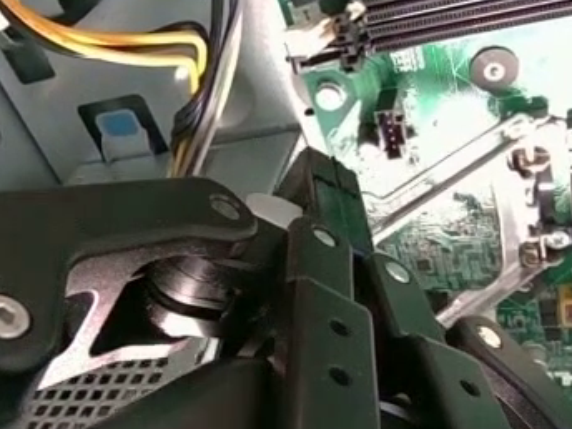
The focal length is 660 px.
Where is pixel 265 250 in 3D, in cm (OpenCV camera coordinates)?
(-0.4, 0.7, 11.9)

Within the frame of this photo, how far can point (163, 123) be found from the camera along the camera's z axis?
0.707 ft

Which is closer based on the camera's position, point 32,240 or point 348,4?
point 32,240

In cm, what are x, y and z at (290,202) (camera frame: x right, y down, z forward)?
(0.1, -0.3, 15.4)

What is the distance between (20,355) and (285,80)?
14.1 cm

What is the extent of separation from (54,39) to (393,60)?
0.085 m

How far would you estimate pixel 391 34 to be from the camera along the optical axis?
0.531ft

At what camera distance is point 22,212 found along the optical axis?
0.088 metres

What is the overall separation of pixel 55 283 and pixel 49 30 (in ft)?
0.235

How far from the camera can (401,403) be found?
0.098 metres

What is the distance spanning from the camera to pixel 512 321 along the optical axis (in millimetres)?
219

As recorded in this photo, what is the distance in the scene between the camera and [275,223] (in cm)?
13.0

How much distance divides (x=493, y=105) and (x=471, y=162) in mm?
19

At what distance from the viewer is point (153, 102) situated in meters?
0.211

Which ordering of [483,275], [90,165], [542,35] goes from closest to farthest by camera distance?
[542,35], [483,275], [90,165]

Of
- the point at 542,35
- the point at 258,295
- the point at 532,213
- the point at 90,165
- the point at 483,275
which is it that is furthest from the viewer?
the point at 90,165

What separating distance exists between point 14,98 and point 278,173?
3.96 inches

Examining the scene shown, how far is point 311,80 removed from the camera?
182mm

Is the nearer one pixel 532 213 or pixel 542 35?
pixel 542 35

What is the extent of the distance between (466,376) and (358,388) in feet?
0.075

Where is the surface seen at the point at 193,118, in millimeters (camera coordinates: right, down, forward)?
(-25, -25, 177)

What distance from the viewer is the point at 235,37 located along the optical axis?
17.4 centimetres

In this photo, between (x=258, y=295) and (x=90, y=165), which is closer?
(x=258, y=295)
